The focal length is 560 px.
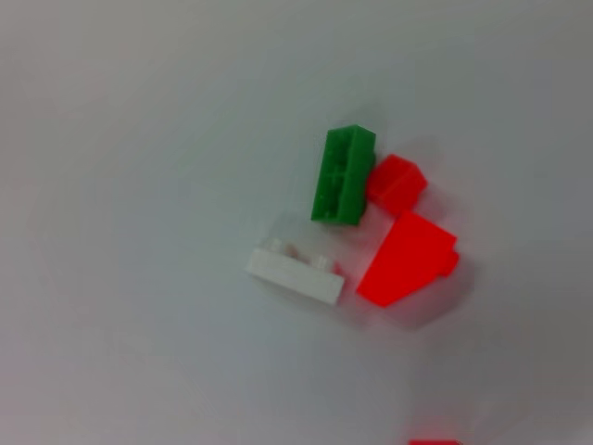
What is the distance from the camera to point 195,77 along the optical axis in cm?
20.1

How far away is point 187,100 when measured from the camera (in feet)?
0.66

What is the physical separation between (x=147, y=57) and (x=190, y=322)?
9.5 cm

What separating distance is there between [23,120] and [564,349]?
20.2 cm

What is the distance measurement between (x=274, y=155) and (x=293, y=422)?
91 mm

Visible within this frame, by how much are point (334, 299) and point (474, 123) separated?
0.08m

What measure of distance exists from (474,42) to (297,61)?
2.47 inches

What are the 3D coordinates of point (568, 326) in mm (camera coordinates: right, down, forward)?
(89, 34, 190)

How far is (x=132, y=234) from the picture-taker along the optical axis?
0.20 meters

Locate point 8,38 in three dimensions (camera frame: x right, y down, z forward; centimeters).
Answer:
(-10.6, -6.7, 20.4)

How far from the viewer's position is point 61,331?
0.19 meters

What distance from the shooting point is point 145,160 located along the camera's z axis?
7.81 inches

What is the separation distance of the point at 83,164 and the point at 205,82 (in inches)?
2.02

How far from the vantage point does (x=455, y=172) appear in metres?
0.20

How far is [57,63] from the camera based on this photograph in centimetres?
20.3

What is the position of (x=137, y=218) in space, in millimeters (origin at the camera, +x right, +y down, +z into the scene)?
(-58, -2, 196)

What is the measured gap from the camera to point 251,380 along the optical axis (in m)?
0.19

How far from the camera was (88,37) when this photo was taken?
0.20 meters
